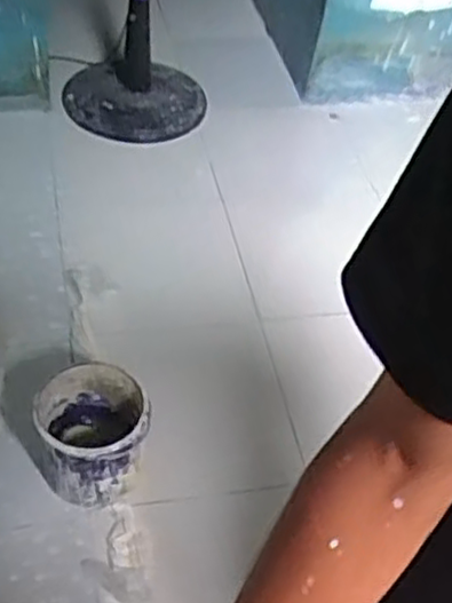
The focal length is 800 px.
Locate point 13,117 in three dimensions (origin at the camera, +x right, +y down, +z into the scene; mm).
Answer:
(-607, -522, 2266)

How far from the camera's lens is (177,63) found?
2.265m

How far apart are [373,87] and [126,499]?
140.3 centimetres

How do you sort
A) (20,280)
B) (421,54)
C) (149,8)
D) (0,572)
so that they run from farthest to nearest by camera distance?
(421,54), (149,8), (20,280), (0,572)

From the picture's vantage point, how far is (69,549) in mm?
1327

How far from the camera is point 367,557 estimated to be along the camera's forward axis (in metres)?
0.448

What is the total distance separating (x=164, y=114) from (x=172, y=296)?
1.939 feet

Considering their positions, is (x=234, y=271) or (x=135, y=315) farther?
(x=234, y=271)

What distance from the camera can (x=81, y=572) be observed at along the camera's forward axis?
1303mm

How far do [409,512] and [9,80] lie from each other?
2.044m

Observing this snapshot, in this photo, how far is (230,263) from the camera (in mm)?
2065

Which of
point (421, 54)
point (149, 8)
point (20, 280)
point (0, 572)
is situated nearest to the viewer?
point (0, 572)

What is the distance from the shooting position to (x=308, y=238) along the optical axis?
2.169 meters

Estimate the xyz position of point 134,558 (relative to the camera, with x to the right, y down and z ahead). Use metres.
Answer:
(-0.153, 0.431, 1.309)

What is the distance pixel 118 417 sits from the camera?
1.408m

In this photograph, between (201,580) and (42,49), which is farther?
(42,49)

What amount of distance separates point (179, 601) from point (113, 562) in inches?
4.90

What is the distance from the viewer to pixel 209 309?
1.880 metres

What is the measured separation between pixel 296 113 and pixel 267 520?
1242 millimetres

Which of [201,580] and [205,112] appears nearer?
[201,580]

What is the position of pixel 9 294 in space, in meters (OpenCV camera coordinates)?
(-0.447, -0.013, 1.629)

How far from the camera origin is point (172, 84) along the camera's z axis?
2257 millimetres

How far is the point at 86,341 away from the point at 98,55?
137.9 cm
